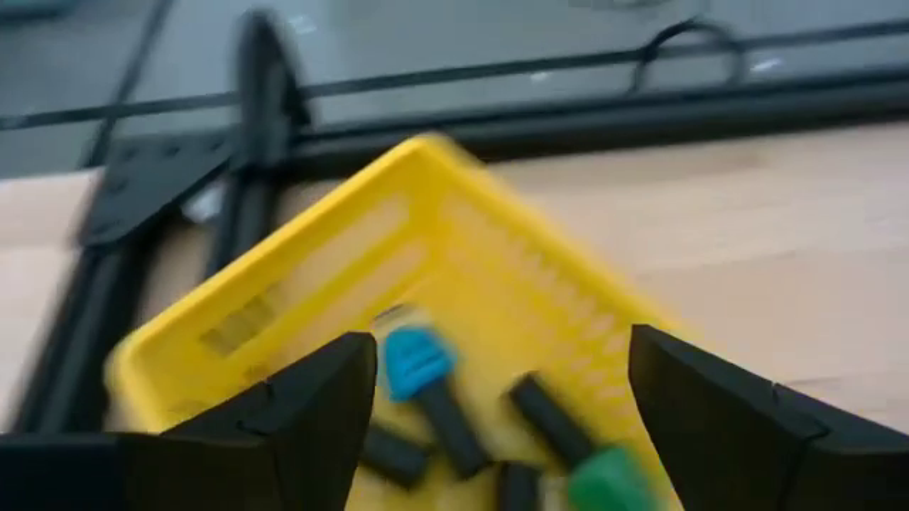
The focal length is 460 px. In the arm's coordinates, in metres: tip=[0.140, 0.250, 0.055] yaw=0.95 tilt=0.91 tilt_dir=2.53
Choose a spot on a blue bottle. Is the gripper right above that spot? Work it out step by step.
Blue bottle: pixel (423, 372)
Spot straight below the gripper: (491, 409)
Error right in the picture ≈ -0.022 m
Error up in the picture ≈ 0.009 m
Picture right, in the arm's axes = (cos(yaw), sin(yaw)) = (cos(0.95), sin(0.95)) = (0.582, 0.813)
Picture up, in the arm's axes = (-sin(yaw), cos(yaw)) = (-0.813, 0.582)
Move = error right × picture right + error up × picture up = -0.022 × (0.582, 0.813) + 0.009 × (-0.813, 0.582) = (-0.020, -0.013) m
New position = tip + move = (0.140, 0.250) + (-0.020, -0.013) = (0.120, 0.237) m
Length of the move = √((-0.020)² + (-0.013)²) = 0.024 m
Lined up (within 0.02 m)? 0.024 ≥ 0.02, so no
